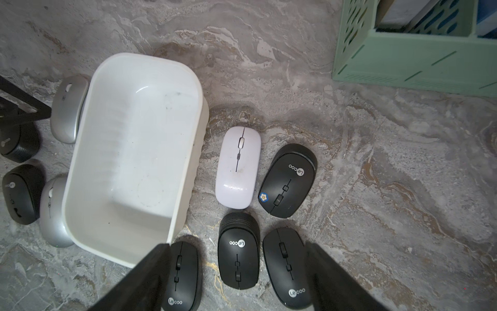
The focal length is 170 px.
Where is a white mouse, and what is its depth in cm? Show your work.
Pixel: (240, 148)
Edges: (218, 164), (257, 170)
Apparent size = sqrt((257 - 218)^2 + (170 - 164)^2) = 39 px
True size: about 5.6 cm
Distance = focal length * true size / apparent size = 170 * 5.6 / 39 = 24.4 cm
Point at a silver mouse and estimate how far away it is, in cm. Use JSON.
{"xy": [52, 227], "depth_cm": 28.4}
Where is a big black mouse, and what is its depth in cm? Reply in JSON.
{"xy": [283, 249], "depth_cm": 23.2}
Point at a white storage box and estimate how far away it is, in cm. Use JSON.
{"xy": [145, 113], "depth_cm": 29.1}
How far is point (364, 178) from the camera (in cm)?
24.3
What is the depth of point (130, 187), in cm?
28.9
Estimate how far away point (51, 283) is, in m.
0.306
